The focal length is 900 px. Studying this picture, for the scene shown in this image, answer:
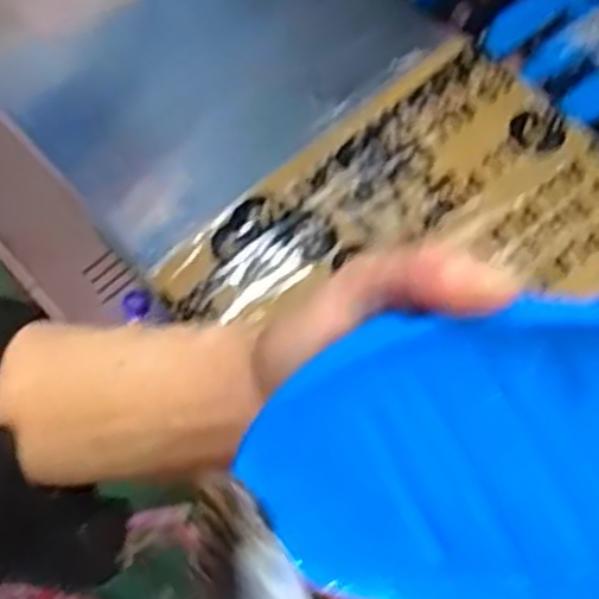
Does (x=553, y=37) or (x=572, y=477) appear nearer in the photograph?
(x=572, y=477)

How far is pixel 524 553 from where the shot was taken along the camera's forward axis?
264 millimetres

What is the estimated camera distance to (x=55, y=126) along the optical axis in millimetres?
816

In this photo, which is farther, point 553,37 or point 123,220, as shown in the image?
point 123,220

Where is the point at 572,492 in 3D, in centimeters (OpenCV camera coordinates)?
(7.8, 5.6, 25.2)

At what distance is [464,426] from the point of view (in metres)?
0.259

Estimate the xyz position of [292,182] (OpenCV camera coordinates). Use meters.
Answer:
(-0.003, -0.066, 0.517)

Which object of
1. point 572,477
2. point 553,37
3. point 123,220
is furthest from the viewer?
point 123,220

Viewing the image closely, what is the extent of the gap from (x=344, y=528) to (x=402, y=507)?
21mm

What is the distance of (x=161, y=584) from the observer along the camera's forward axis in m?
0.515

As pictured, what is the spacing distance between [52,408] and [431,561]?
14.2 centimetres

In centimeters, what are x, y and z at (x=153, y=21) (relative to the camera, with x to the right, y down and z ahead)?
(-11.8, -22.6, 75.4)

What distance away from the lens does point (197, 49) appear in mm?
778

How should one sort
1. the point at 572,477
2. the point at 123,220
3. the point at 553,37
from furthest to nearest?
the point at 123,220 → the point at 553,37 → the point at 572,477

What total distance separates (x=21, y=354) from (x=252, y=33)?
0.509 m

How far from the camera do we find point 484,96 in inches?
20.89

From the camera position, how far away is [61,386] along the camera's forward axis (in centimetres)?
32.3

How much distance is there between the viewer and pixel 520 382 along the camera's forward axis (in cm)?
24.6

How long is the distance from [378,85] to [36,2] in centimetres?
23.7

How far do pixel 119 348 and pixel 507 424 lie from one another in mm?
144

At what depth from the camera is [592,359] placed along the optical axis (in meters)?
0.235
